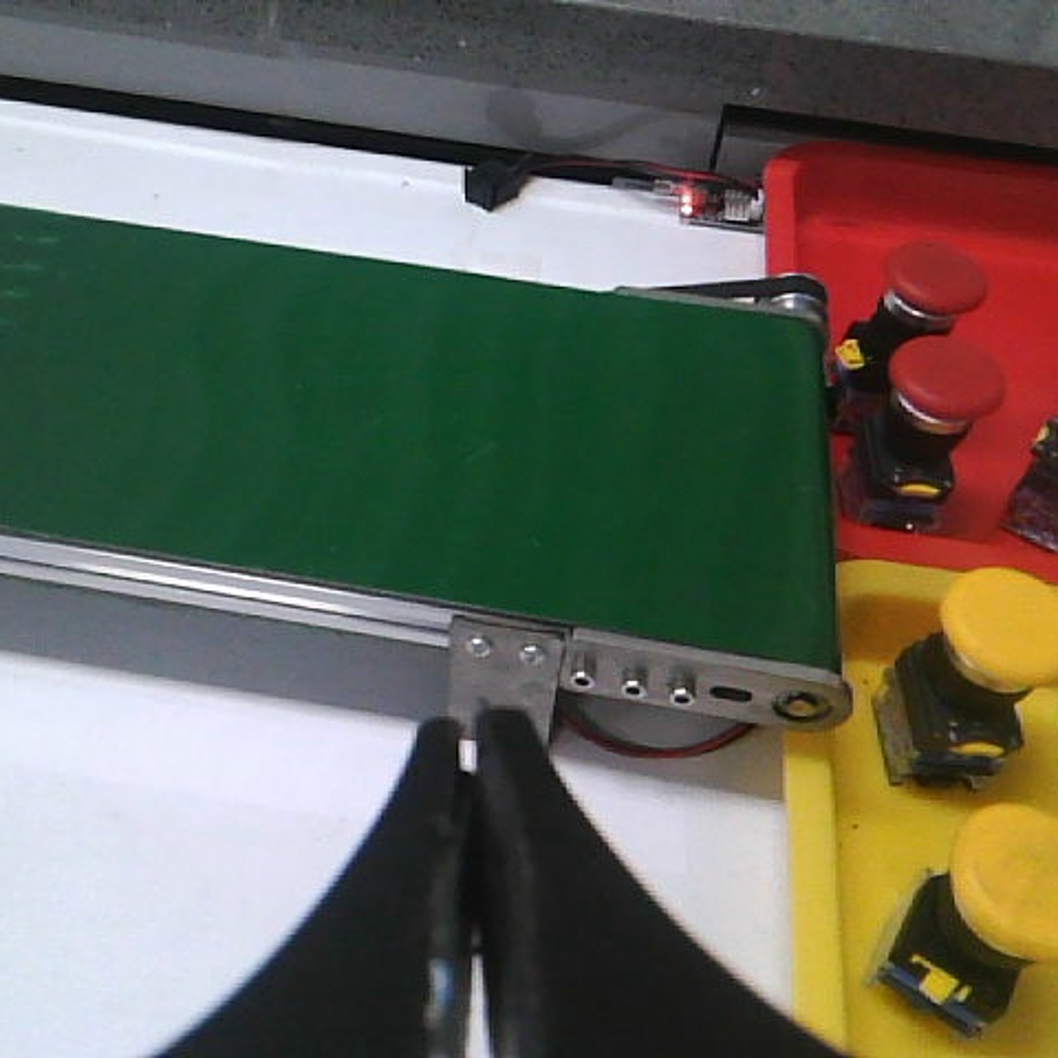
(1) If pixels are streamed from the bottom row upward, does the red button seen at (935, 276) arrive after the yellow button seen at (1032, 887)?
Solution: Yes.
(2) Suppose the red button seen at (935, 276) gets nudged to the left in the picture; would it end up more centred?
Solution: Yes.
